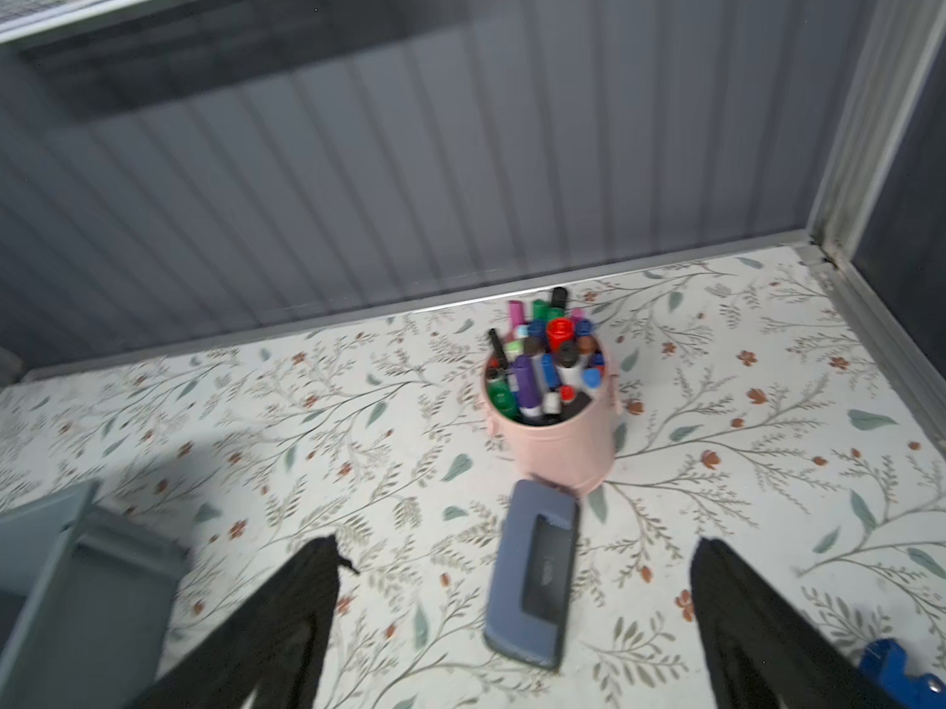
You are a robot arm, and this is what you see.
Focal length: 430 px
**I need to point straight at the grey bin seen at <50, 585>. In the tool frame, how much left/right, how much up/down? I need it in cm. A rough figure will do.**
Shift 33 centimetres left and 20 centimetres down.

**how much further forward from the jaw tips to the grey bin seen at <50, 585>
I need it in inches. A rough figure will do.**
5 inches forward.

